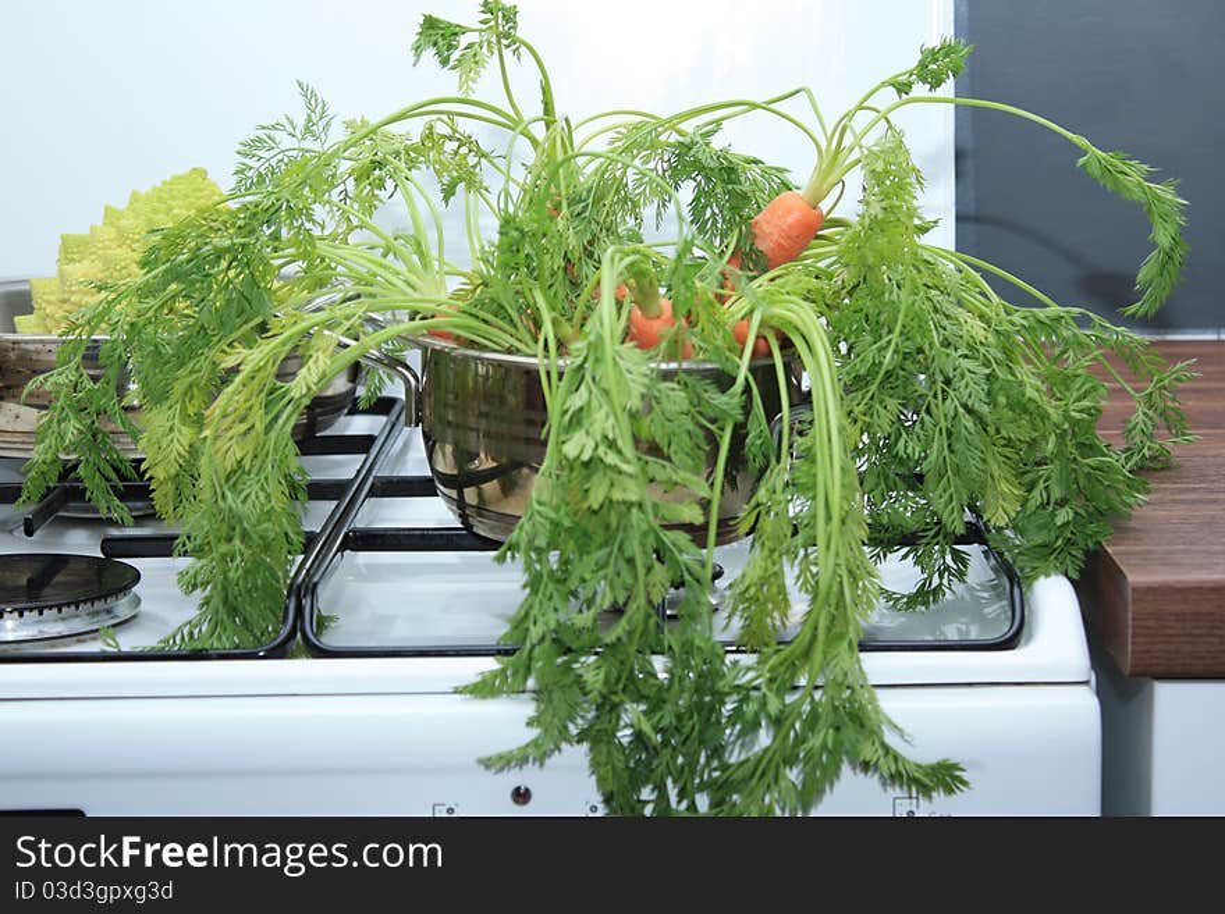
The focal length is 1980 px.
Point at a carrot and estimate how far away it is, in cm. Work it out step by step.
Position in the image: (785, 227)
Edges: (738, 265), (808, 202)
Apparent size = sqrt((808 - 738)^2 + (265 - 202)^2) = 94 px
Real size: about 3.9 cm
Depth = focal length * real size / apparent size = 1980 * 3.9 / 94 = 82.1 cm
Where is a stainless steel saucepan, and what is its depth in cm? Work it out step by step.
Position in the image: (512, 434)
Edges: (423, 429), (796, 401)
Apparent size = sqrt((796 - 423)^2 + (429 - 401)^2) = 374 px
Real size: about 14.6 cm
Depth = focal length * real size / apparent size = 1980 * 14.6 / 374 = 77.3 cm
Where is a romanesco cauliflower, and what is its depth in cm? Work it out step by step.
Position in the image: (113, 249)
Edges: (18, 327), (205, 171)
Apparent size = sqrt((205 - 18)^2 + (327 - 171)^2) = 244 px
Real size: about 12.0 cm
Depth = focal length * real size / apparent size = 1980 * 12.0 / 244 = 97.4 cm
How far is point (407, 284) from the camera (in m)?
0.82
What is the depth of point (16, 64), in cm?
113.9
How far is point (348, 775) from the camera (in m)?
0.74
